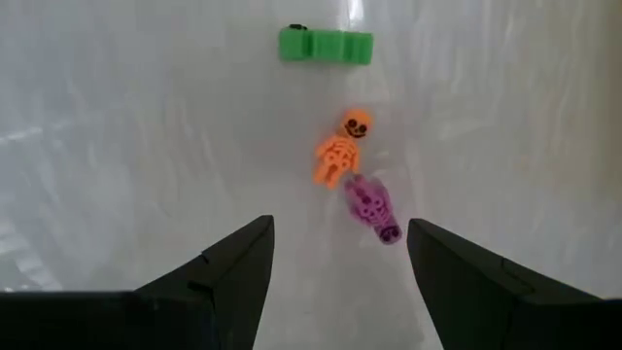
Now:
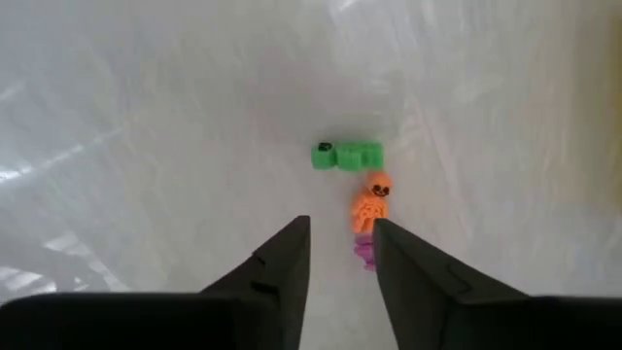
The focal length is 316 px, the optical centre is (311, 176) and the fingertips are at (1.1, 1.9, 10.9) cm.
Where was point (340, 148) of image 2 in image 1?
[318, 30]
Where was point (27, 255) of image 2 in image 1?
out of view
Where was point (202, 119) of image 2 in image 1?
out of view
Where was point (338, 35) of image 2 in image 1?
out of view
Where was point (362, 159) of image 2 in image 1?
[345, 48]
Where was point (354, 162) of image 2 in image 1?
[334, 49]
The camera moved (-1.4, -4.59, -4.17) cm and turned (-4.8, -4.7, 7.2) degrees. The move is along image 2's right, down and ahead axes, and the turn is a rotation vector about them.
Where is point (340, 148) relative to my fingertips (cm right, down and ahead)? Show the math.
In image 1: (318, 30)
Lens distortion: small
With the camera's turn undone = (318, 30) rotated by (4.8, 4.7, -7.2) degrees = (324, -5)
Parallax in y = -5 - 148 = -153 px
Pixels from centre = -5 - 176 = -181 px
Depth = (focal length * move down - pixels from centre * move ahead) / parallax = (316 * (-4.59) - (-181) * (-4.17)) / (-153) = (-1450.44 - 754.77) / (-153) = -2205.21 / (-153) = 14.4 cm
Right of the camera = (x - centre x) * depth / focal length = (340 - 311) * 14.4 / 316 = 1.3 cm
Down from the camera = (y - centre y) * depth / focal length = (148 - 176) * 14.4 / 316 = -1.3 cm
From the fingertips = (right, down, depth) - fingertips = (1.3, -1.3, 14.4) - (1.1, 1.9, 10.9) = (0.2, -3.2, 3.5) cm
Between the fingers? no
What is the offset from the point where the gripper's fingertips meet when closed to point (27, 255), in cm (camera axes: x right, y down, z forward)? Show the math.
In image 1: out of view, so can't triangulate
Estimated depth: about 16.8 cm
Right of the camera: about -15.3 cm
Down from the camera: about 4.2 cm
From the fingertips = (right, down, depth) - fingertips = (-15.3, 4.2, 16.8) - (1.1, 1.9, 10.9) = (-16.4, 2.3, 5.9) cm
Between the fingers? no
